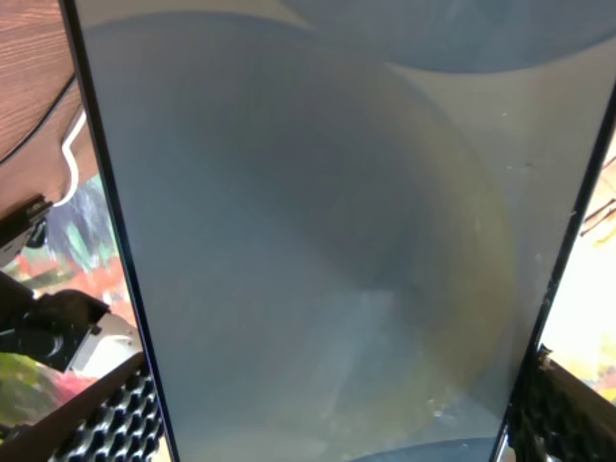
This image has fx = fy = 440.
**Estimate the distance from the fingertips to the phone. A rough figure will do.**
~6 centimeters

